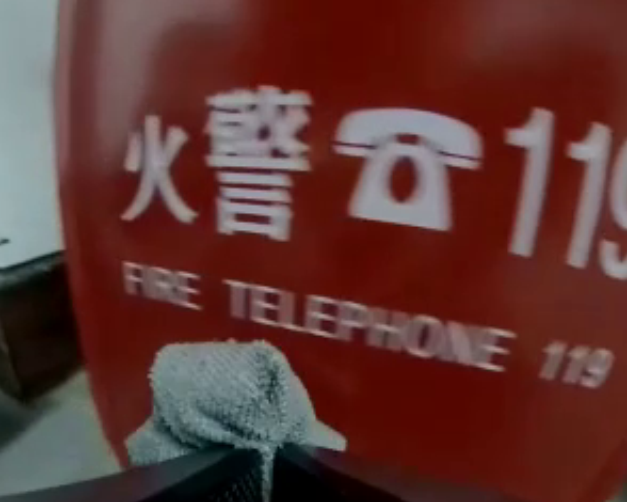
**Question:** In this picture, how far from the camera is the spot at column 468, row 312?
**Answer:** 12.0 cm

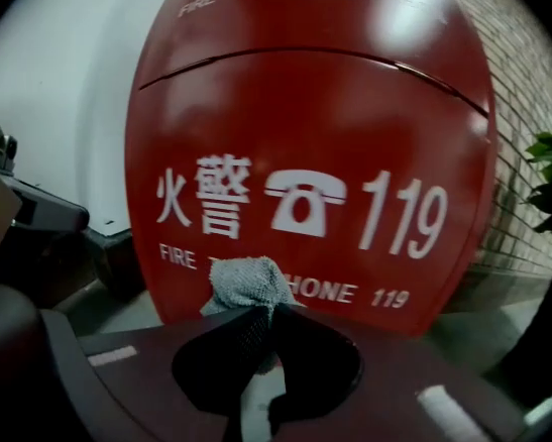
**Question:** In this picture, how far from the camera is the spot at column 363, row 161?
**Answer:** 8.0 cm

